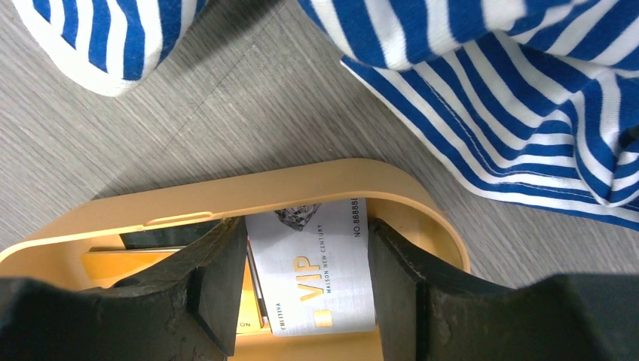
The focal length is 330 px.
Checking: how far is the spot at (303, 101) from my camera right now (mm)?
134
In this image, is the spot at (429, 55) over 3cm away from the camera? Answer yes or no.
yes
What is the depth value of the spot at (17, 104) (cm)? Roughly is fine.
14
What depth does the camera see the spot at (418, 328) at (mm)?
76
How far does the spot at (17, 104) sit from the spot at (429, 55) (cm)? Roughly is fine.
17
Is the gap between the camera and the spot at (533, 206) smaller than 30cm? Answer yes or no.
yes
